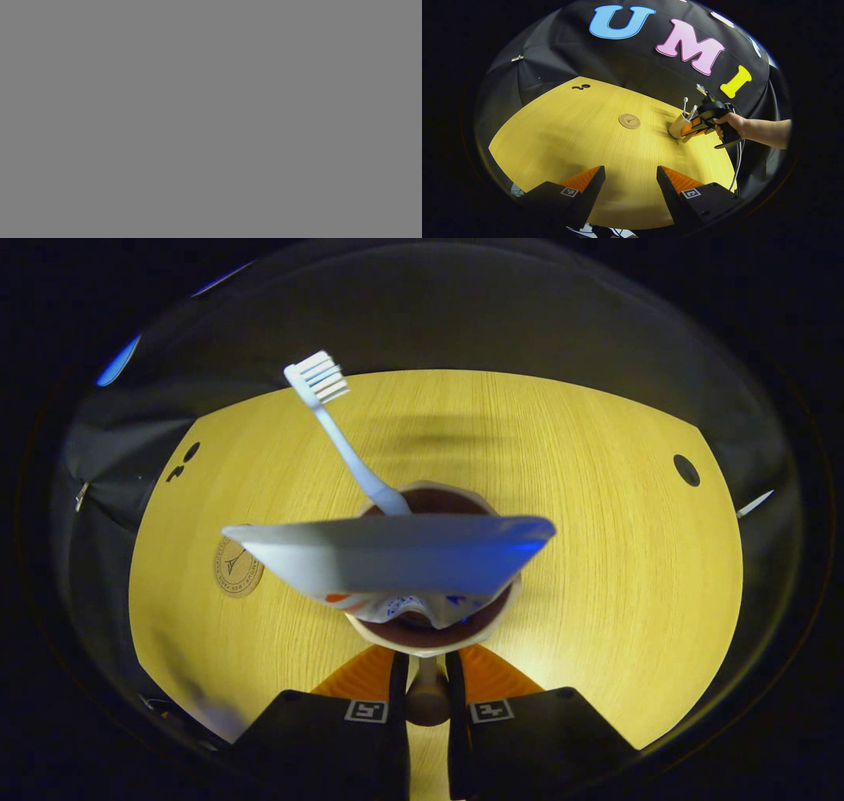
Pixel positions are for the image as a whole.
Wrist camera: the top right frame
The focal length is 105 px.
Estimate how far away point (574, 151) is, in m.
0.242
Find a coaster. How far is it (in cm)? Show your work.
Location: (629, 121)
Opposite edges: (619, 116), (639, 126)
Apparent span = √((639 − 619)² + (126 − 116)²) = 22 px
True span ≈ 9.0 cm
Depth = focal length × true span / apparent span = 105 × 9.0 / 22 = 43.0 cm
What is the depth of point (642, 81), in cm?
58.6
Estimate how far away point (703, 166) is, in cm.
33.5
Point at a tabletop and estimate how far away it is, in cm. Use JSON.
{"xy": [580, 145], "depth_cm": 26.3}
